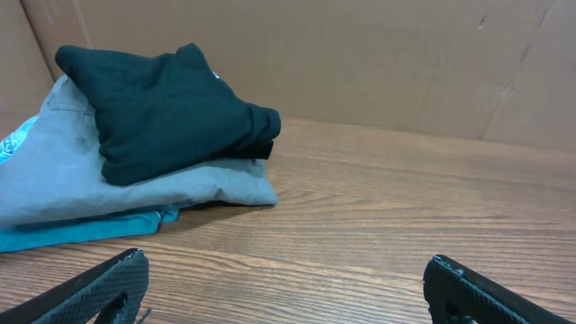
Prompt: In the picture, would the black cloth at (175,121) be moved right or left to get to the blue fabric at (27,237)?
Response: Left

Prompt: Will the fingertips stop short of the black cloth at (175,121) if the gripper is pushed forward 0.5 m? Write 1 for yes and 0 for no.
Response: 0

